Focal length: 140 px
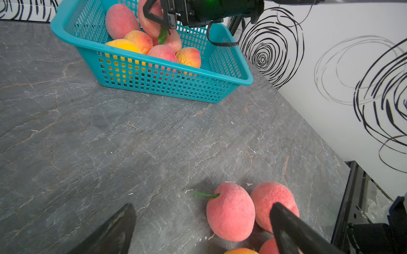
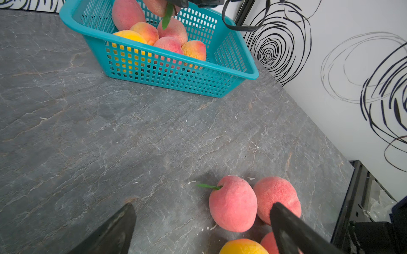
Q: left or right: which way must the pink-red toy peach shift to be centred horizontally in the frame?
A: right
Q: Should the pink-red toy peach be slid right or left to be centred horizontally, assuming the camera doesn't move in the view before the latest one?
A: right
